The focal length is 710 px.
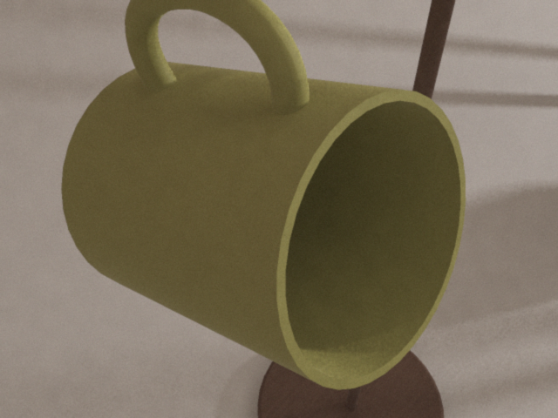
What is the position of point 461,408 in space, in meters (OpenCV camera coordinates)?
(0.157, 0.172, 0.610)

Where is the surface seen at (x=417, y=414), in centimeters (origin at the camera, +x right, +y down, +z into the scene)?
(11.5, 17.1, 59.1)

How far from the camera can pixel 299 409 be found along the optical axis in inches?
23.31

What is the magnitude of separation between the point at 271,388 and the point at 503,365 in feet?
0.69

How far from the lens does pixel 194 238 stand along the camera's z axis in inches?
7.47

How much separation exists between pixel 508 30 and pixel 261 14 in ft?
2.80

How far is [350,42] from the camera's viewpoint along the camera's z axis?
3.034 feet

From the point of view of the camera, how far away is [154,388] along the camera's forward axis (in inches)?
24.28

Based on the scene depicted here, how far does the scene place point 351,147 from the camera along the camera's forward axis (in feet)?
0.81

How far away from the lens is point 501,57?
2.984 ft

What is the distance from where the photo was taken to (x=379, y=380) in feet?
2.00

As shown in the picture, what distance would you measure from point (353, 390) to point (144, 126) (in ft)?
1.31

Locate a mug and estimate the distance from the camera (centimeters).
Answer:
(234, 184), 18.1 centimeters

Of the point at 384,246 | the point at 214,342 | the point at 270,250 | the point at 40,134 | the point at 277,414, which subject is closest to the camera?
the point at 270,250

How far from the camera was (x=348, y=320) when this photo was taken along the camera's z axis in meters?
0.24

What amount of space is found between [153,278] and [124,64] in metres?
0.72

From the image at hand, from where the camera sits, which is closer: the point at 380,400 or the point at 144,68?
the point at 144,68

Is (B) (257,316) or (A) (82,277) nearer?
(B) (257,316)
